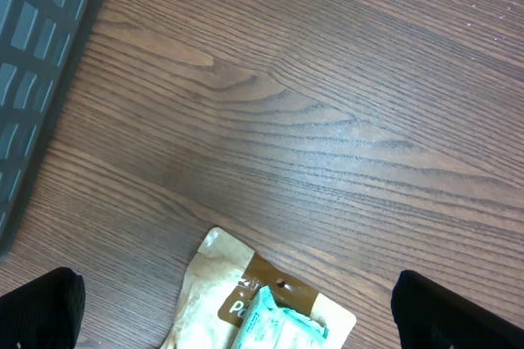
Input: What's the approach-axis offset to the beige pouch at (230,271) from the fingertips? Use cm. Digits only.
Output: 13.1
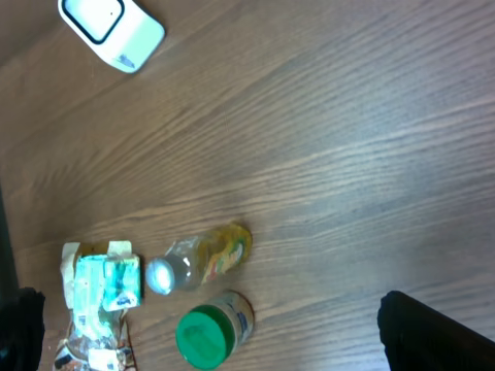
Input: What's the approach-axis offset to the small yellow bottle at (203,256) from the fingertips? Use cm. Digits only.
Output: 19.6
